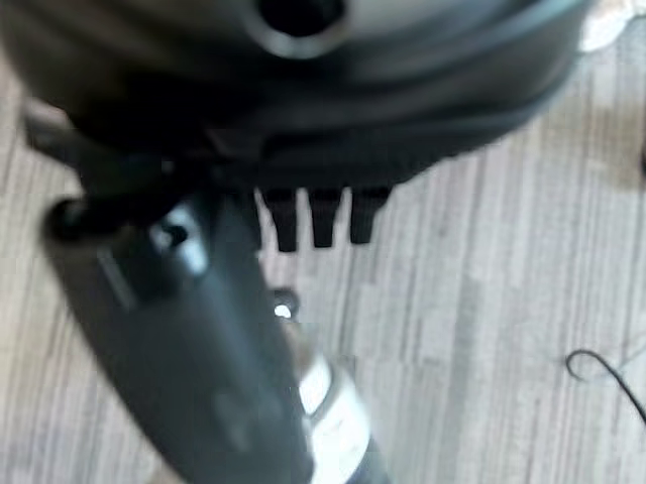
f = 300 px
Of the two, the point at [393, 166] and the point at [602, 56], which one is farther back?
[a] the point at [393, 166]
[b] the point at [602, 56]
Answer:
[b]
Tell which is farther away: the point at [333, 223] or the point at [531, 344].
[a] the point at [531, 344]
[b] the point at [333, 223]
Answer:
[a]
Can you estimate how far the point at [602, 56] is from the point at [393, 166]?
[a] 21 inches
[b] 29 inches
[c] 15 inches
[d] 10 inches
Answer:
[b]
How far away from the viewer does the point at [42, 317] sit?
[a] 10 inches
[b] 19 inches
[c] 35 inches
Answer:
[b]
Looking at this photo, what's the depth of the point at [44, 434]?
[a] 9 inches
[b] 19 inches
Answer:
[b]
How far apart, point to point, are the point at [333, 223] and the point at [520, 466]?
[a] 23 inches
[b] 12 inches
Answer:
[a]
Guess how far the point at [520, 466] is from the lens.
[a] 13 inches
[b] 19 inches
Answer:
[b]
Could you tell me how far apart the point at [44, 434] and the point at [531, 344] really are?
[a] 58 inches
[b] 31 inches
Answer:
[b]
